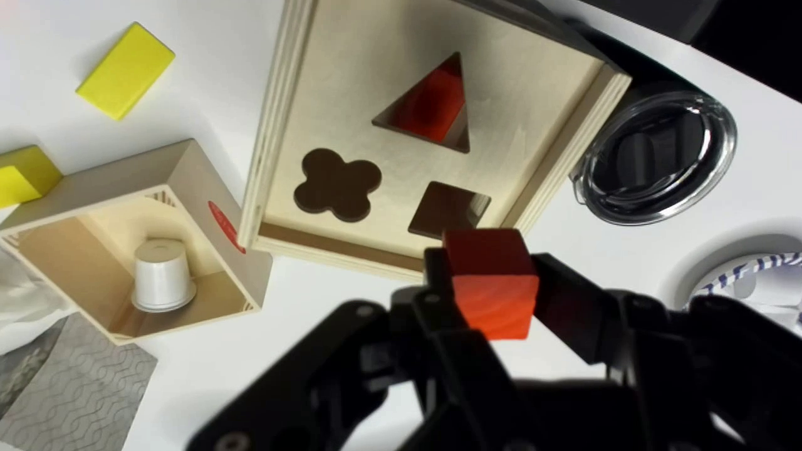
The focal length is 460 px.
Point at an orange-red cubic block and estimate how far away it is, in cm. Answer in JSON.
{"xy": [495, 307], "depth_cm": 15.7}
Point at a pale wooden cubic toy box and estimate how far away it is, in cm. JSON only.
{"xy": [404, 168], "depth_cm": 21.9}
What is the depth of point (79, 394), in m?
0.389
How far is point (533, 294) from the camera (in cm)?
15.6
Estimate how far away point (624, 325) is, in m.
0.112
